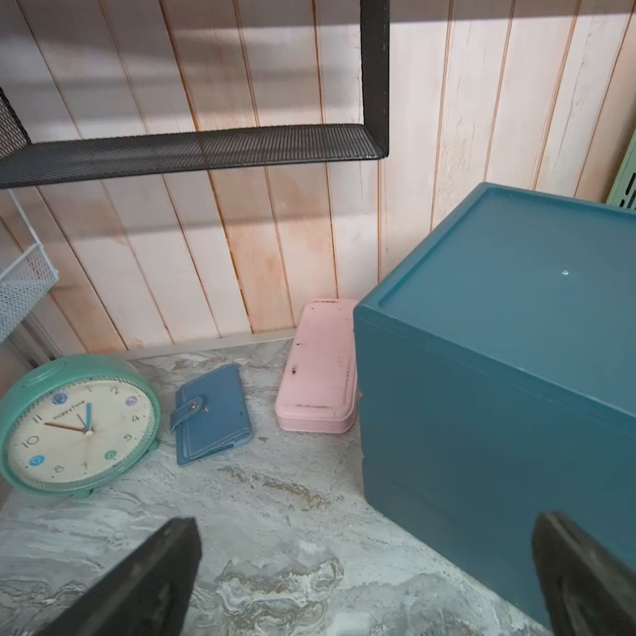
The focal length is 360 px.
Operator: Bucketing x into two bins where bin 0 is the right half, which does the mint-green clock fall in, column 1 or column 0?
Robot: Column 1
Operator: A hand reaching in from which edge of the photo is more likely to knock the blue wallet, right or left?
Robot: Left
Operator: If the gripper pulled the blue wallet sideways toward itself, which way would the blue wallet slide, right or left, from the camera's view?
Robot: Right
Operator: Would moving the gripper left in the camera's view bring it closer to the mint-green clock?
Robot: Yes
